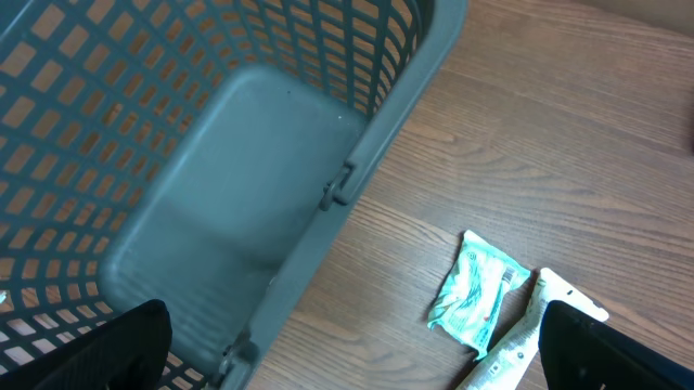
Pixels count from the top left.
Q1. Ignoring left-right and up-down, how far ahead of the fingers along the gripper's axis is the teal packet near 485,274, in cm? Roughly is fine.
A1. 25 centimetres.

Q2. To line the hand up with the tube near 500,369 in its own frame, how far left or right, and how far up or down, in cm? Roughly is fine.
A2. 16 centimetres to the right, then 26 centimetres down.

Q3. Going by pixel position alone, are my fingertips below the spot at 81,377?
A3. No.

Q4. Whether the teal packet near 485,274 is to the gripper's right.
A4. Yes.

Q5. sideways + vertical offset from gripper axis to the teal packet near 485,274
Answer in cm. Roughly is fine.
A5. 16 centimetres to the right, then 19 centimetres down.

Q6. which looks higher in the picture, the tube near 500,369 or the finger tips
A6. The finger tips.

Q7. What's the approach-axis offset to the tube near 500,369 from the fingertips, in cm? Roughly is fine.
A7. 18 centimetres.

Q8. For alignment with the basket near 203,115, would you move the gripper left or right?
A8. Left.

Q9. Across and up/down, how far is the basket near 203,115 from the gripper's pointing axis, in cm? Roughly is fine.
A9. 19 centimetres to the left, then 4 centimetres down.

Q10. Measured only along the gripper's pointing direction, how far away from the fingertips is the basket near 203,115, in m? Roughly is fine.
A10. 0.40 metres.

